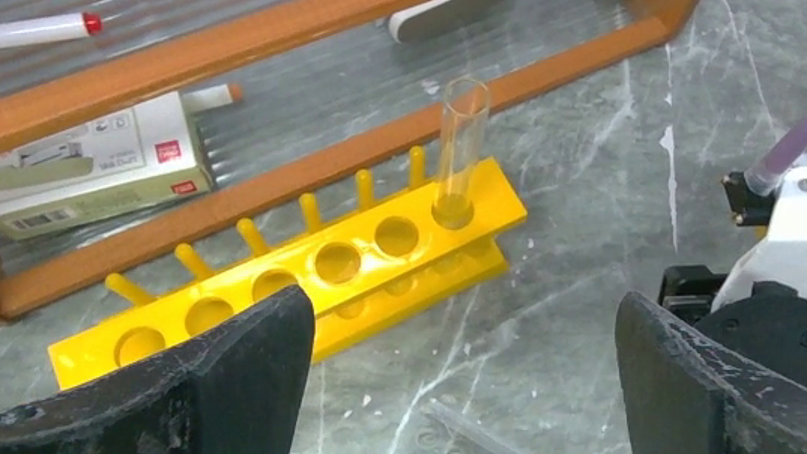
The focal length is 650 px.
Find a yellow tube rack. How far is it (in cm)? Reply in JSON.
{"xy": [377, 263], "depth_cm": 32.1}
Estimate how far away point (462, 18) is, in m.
0.489
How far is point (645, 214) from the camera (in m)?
0.454
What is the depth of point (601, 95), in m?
0.488
